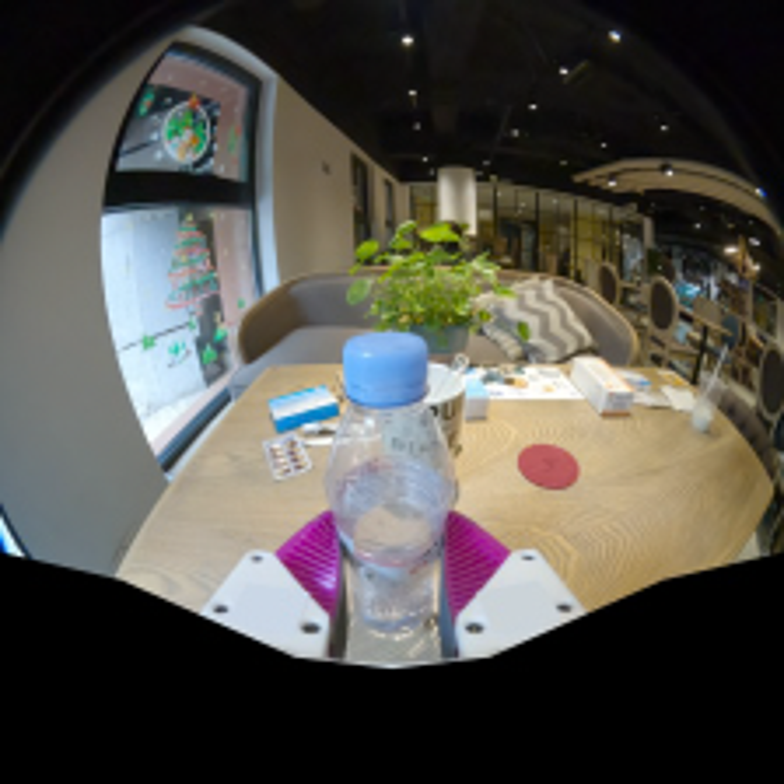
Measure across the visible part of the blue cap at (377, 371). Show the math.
Actual span ~ 2.5 cm
Endpoints: (344, 371), (425, 371)
Span in pixels = 425 - 344 = 81 px
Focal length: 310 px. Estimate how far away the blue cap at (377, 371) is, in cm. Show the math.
Distance = focal length * actual span / span in pixels = 310 * 2.5 / 81 = 9.6 cm
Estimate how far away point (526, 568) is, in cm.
8.3
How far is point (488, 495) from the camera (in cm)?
32.5
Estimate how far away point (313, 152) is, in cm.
186.8
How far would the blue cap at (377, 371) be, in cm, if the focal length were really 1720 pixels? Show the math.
Distance = focal length * actual span / span in pixels = 1720 * 2.5 / 81 = 53.1 cm
